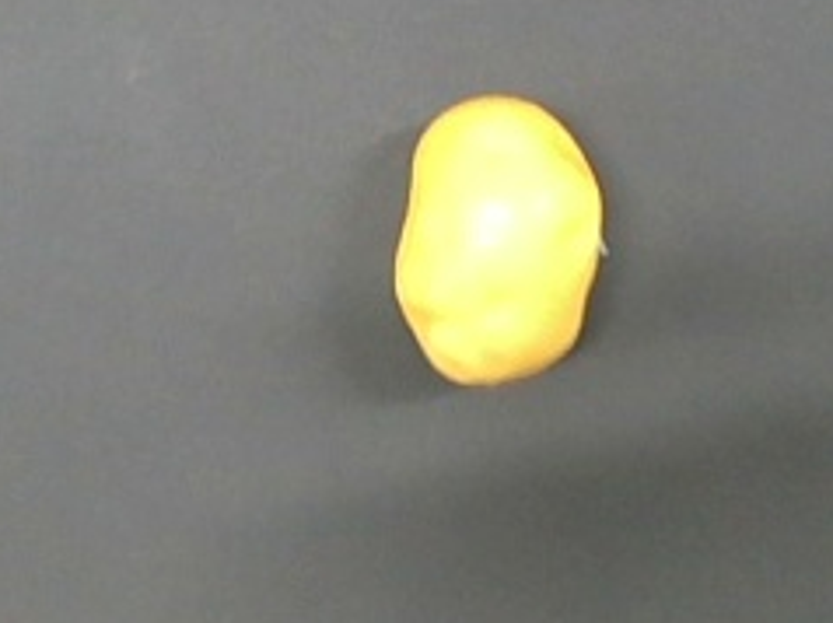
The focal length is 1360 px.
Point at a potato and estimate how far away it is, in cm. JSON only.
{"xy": [502, 236], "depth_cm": 42.7}
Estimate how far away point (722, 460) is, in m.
0.493
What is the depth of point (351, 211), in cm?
46.7
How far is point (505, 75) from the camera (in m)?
0.464
